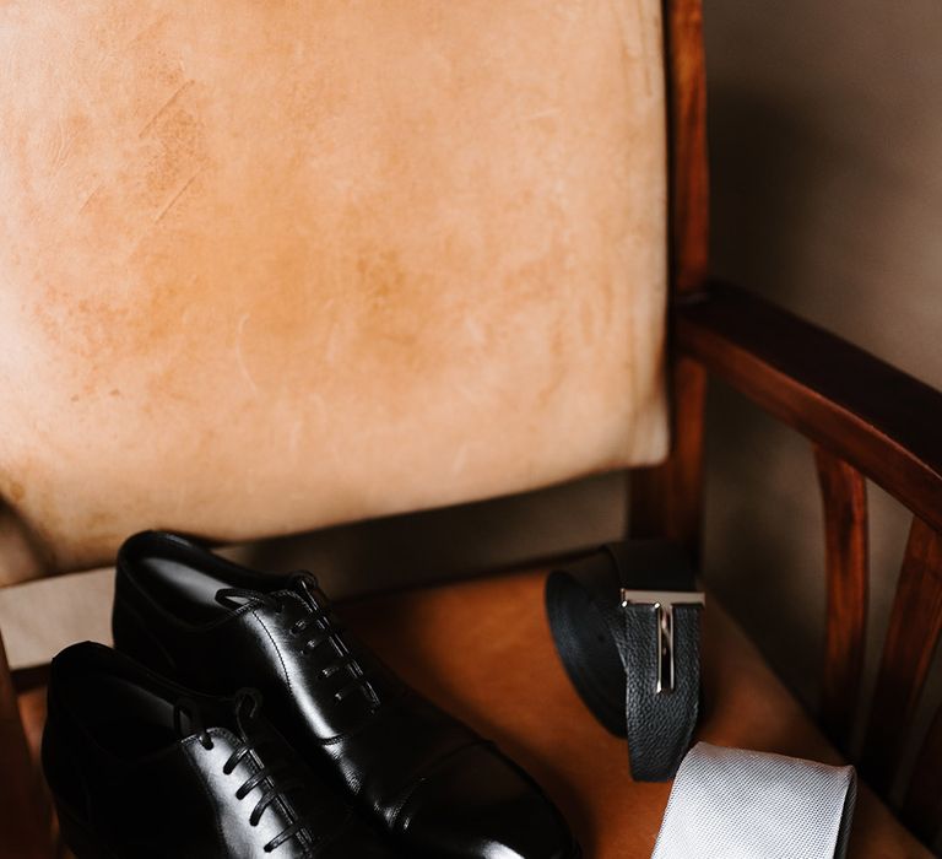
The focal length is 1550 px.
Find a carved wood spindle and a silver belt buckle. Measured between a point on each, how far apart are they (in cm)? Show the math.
Carved wood spindle: pixel (844, 590), depth ≈ 77.1 cm
Silver belt buckle: pixel (664, 625), depth ≈ 72.8 cm
Gap in the image plane ≈ 9.6 cm
Depth gap = 77.1 - 72.8 = 4.3 cm
Total distance = sqrt(gap in the image plane^2 + depth gap^2) = sqrt(9.6^2 + 4.3^2) = 10.5 cm
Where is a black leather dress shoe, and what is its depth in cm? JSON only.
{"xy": [331, 701], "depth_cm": 73.1}
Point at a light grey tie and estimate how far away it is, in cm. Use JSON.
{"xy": [757, 809], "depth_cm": 66.5}
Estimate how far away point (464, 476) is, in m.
0.85
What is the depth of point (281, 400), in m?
0.80
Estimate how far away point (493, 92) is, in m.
0.78
